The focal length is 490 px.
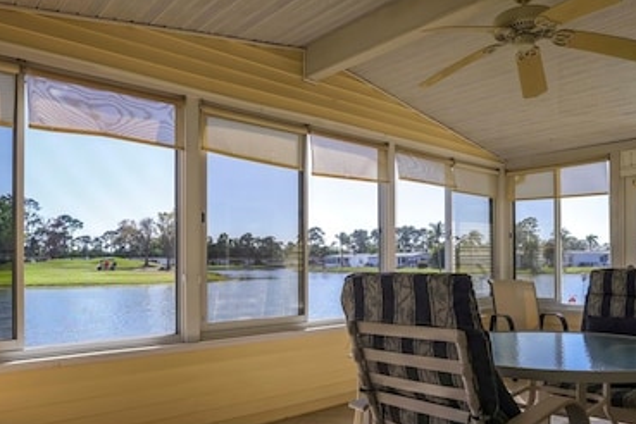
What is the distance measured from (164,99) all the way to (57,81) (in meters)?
0.62

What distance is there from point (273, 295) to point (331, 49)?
74.1 inches

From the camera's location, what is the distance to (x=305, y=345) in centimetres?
377

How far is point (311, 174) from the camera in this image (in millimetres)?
4124

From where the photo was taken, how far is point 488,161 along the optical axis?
5717 millimetres

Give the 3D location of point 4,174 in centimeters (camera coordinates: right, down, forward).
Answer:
(-169, -18, 278)

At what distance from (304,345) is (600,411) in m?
2.08

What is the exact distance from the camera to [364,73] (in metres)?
4.41

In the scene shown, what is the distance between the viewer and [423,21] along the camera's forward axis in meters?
3.00

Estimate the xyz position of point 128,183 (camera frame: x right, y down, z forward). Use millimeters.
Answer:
(-1194, -161, 3220)

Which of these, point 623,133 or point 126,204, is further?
point 623,133

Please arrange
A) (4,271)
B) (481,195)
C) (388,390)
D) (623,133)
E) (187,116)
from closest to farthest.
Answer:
(388,390)
(4,271)
(187,116)
(623,133)
(481,195)

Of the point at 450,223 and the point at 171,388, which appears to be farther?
the point at 450,223

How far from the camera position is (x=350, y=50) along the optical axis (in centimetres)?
353

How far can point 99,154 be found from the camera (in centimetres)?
313

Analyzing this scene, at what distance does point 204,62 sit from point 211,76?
10cm

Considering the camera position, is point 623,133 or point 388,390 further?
point 623,133

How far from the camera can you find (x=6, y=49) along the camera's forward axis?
280 cm

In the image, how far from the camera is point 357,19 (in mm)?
3456

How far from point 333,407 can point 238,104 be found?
250 cm

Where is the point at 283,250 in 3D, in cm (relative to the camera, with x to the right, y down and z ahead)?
(-27, 33, 391)

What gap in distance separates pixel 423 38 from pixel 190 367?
9.09ft

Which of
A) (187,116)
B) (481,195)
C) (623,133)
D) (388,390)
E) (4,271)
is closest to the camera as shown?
(388,390)
